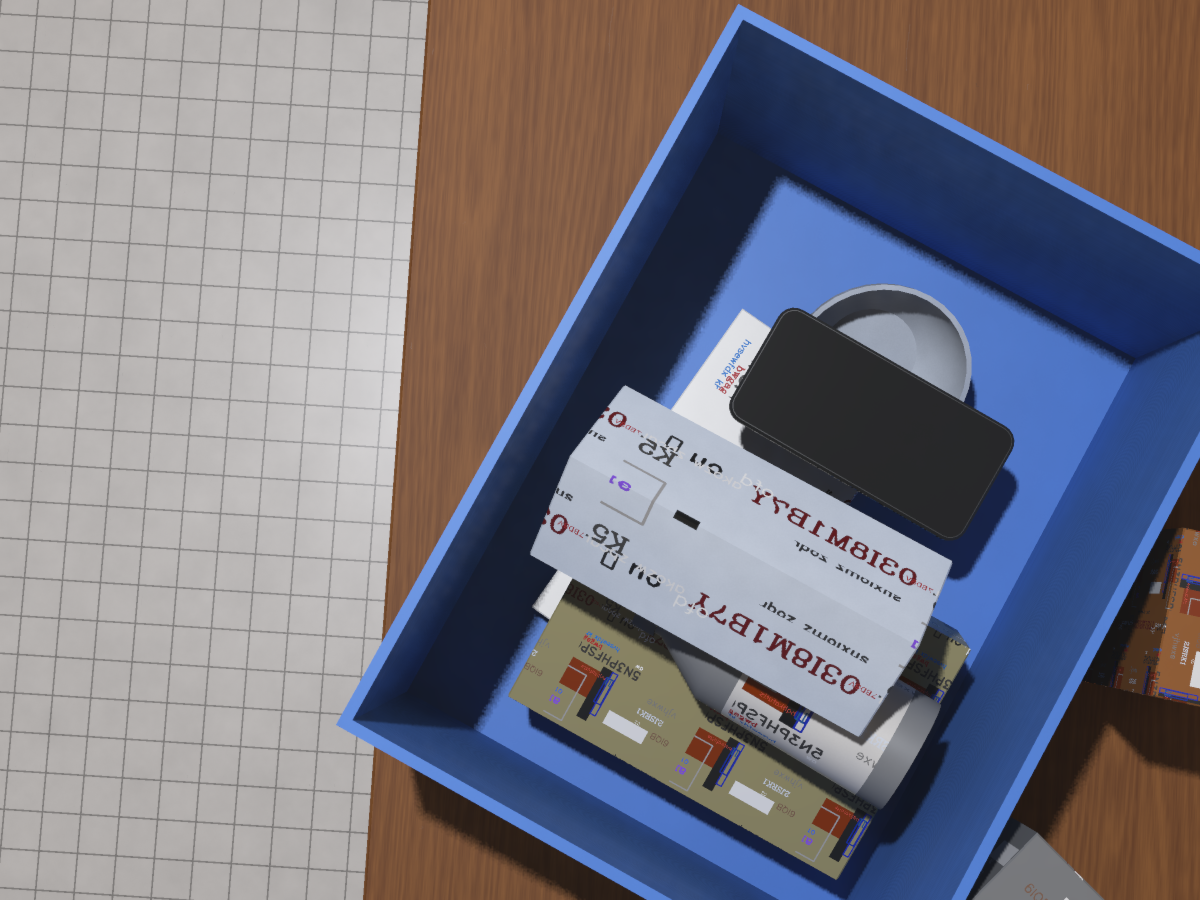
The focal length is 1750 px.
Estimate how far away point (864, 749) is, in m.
0.883
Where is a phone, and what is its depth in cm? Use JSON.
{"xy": [871, 424], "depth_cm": 96.7}
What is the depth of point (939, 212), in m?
0.986
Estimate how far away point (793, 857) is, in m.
1.037
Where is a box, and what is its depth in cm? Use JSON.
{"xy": [741, 559], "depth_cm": 83.5}
